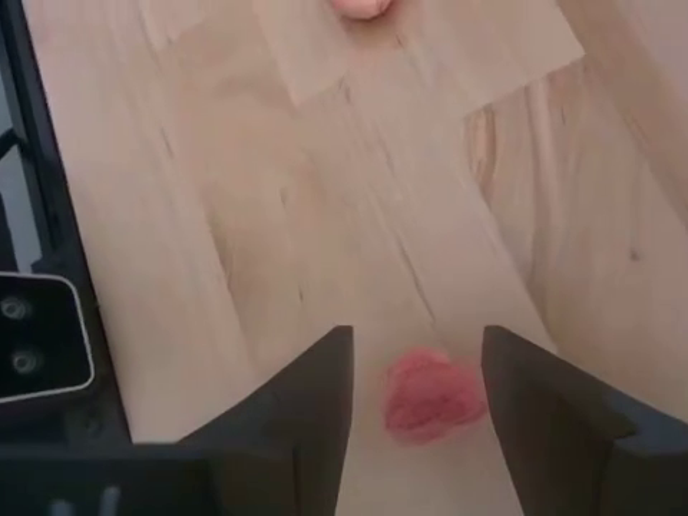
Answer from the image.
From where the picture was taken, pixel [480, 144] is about 5.6 inches away.
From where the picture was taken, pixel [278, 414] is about 2.5 inches away.
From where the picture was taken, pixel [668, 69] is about 4.9 inches away.
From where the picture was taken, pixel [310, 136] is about 6.5 inches away.
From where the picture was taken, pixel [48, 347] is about 6.4 inches away.
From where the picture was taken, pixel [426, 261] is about 5.6 inches away.
